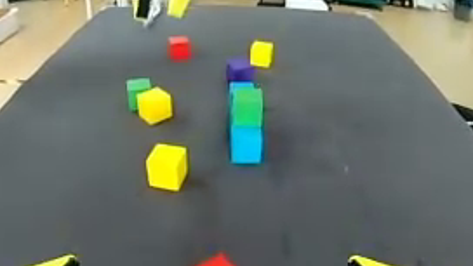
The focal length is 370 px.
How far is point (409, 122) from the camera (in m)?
0.452
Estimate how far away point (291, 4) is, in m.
2.536
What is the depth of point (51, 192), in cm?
33.4
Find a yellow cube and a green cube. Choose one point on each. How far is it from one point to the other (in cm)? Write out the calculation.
Yellow cube: pixel (167, 164), depth ≈ 33.2 cm
Green cube: pixel (136, 86), depth ≈ 45.4 cm
Gap across the image ≈ 10.7 cm
Depth gap = 45.4 - 33.2 = 12.2 cm
Total distance = √(gap across the image² + depth gap²) = √(10.7² + 12.2²) = 16.2 cm
